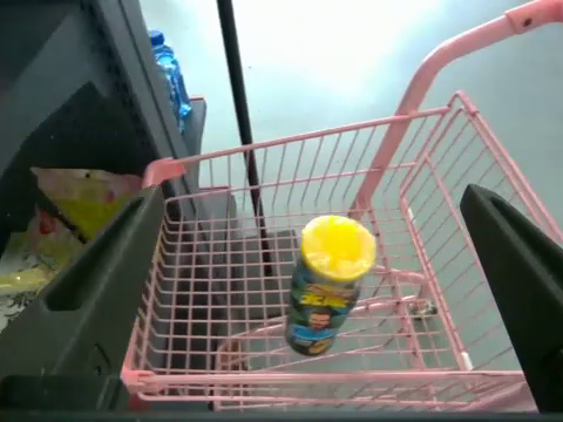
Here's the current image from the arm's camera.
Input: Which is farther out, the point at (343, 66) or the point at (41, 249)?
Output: The point at (343, 66)
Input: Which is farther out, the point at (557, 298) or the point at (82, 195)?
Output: The point at (82, 195)
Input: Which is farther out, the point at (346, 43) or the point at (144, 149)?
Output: The point at (346, 43)
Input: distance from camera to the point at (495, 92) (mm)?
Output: 1884 mm
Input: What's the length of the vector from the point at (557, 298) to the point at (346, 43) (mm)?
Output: 2406 mm
